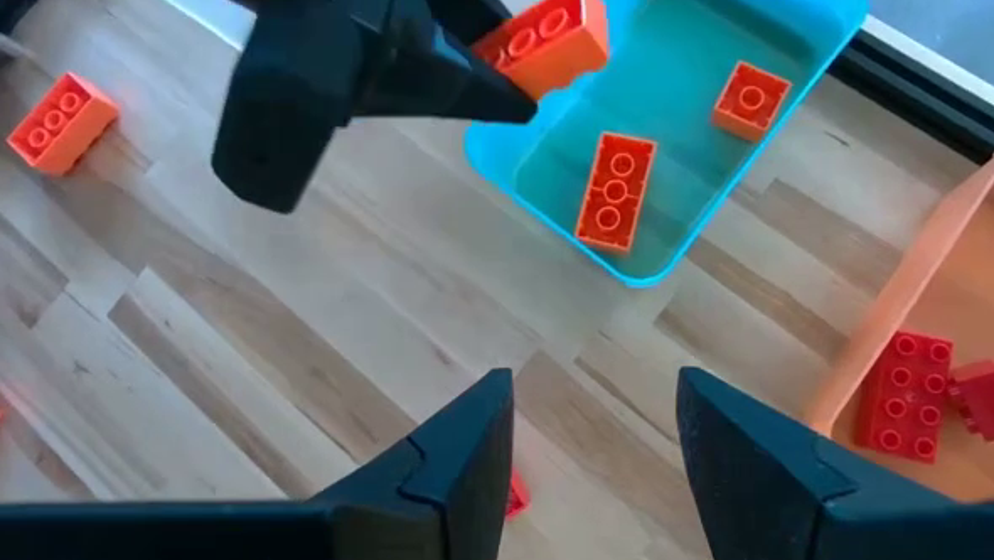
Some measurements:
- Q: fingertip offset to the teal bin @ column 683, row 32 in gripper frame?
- right: 7.2cm, then up: 9.0cm, then forward: 28.2cm
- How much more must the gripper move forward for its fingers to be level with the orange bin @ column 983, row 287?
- 18.7cm
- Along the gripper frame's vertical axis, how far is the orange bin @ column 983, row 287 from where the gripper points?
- down: 4.5cm
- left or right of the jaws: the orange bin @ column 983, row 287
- right
